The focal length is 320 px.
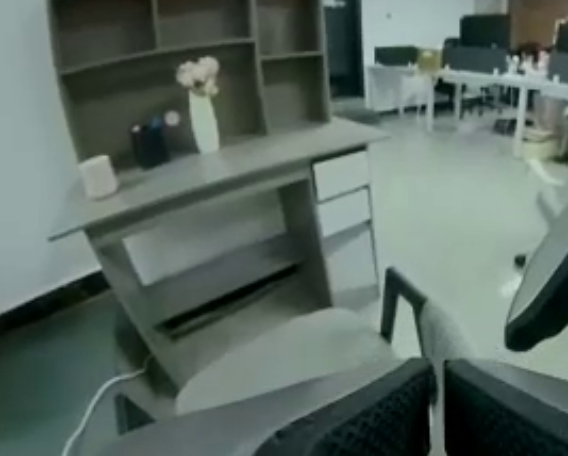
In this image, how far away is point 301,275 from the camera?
1458mm

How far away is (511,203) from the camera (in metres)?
1.71

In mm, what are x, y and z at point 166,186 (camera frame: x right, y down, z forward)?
(-300, -100, 873)

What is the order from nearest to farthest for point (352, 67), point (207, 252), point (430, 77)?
point (207, 252), point (430, 77), point (352, 67)

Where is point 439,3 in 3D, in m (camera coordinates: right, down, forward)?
(1.941, -3.292, 3.643)

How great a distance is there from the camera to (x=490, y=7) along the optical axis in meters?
3.85

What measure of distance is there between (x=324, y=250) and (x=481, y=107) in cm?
430.1

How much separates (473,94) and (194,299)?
14.420 feet

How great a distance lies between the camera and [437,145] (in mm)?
2880

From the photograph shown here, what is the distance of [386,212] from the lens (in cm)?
196.3

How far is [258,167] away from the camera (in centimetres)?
88.9

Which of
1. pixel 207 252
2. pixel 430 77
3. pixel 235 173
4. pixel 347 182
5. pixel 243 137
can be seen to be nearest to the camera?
pixel 235 173

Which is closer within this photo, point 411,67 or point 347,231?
point 347,231

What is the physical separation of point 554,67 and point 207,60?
239.9 cm

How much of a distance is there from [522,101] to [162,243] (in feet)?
8.80

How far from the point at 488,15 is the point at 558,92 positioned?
3.440 feet

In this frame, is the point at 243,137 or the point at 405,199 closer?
the point at 243,137

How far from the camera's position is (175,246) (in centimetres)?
129.9

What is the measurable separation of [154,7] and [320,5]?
549 millimetres

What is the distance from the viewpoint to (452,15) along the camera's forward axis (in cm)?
378.3

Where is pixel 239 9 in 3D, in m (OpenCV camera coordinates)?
(-0.203, -0.719, 1.025)

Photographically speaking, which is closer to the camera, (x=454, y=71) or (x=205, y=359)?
(x=205, y=359)

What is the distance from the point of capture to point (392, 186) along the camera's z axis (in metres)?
2.26
